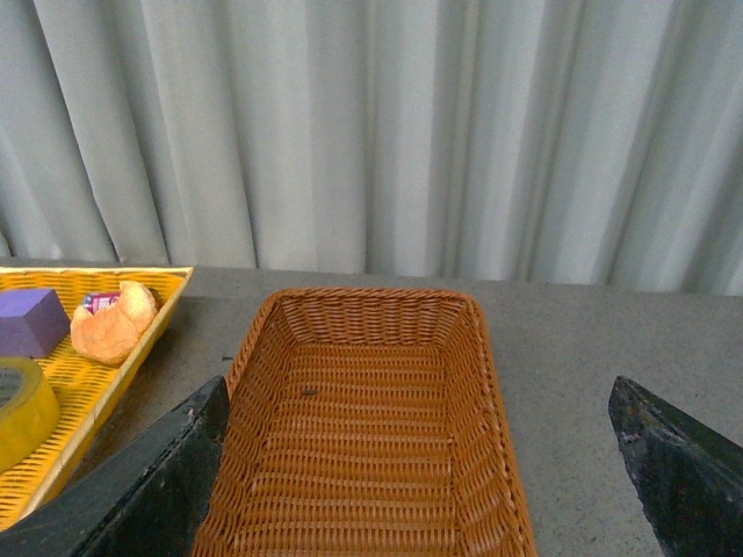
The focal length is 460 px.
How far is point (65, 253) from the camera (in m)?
0.738
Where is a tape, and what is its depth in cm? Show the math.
Pixel: (29, 406)
Edge pixels: (29, 359), (29, 454)
Size in pixels = 454 - 359 = 95 px
Real size ≈ 9.3 cm
Distance = focal length × real size / size in pixels = 460 × 9.3 / 95 = 45.0 cm
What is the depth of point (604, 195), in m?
0.614
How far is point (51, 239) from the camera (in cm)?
72.9
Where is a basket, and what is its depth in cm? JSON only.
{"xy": [367, 441], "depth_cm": 41.9}
